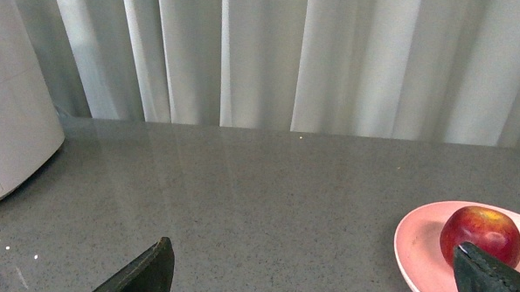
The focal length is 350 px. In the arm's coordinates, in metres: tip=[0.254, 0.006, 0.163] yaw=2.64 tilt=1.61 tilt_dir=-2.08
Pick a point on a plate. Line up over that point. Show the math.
Plate: pixel (427, 274)
Where the gripper would land: below the picture
Offset right in the picture ≈ 0.172 m
Offset up in the picture ≈ 0.224 m
Picture right, in the arm's axes = (cos(yaw), sin(yaw)) = (cos(2.64), sin(2.64)) = (-0.877, 0.481)
Picture up, in the arm's axes = (-sin(yaw), cos(yaw)) = (-0.481, -0.877)
Move = offset right · picture right + offset up · picture up = 0.172 · (-0.877, 0.481) + 0.224 · (-0.481, -0.877) = (-0.259, -0.114) m
New position = tip + move = (0.254, 0.006) + (-0.259, -0.114) = (-0.005, -0.108) m
Length of the move = √((-0.259)² + (-0.114)²) = 0.283 m
Already lined up (within 0.02 m)? 0.283 ≥ 0.02, so no
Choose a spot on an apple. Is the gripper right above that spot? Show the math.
Apple: pixel (483, 226)
Where the gripper would land: below the picture
Offset right in the picture ≈ 0.220 m
Offset up in the picture ≈ 0.228 m
Picture right, in the arm's axes = (cos(yaw), sin(yaw)) = (cos(2.64), sin(2.64)) = (-0.877, 0.481)
Picture up, in the arm's axes = (-sin(yaw), cos(yaw)) = (-0.481, -0.877)
Move = offset right · picture right + offset up · picture up = 0.220 · (-0.877, 0.481) + 0.228 · (-0.481, -0.877) = (-0.303, -0.094) m
New position = tip + move = (0.254, 0.006) + (-0.303, -0.094) = (-0.049, -0.088) m
Length of the move = √((-0.303)² + (-0.094)²) = 0.317 m
Lined up (within 0.02 m)? 0.317 ≥ 0.02, so no
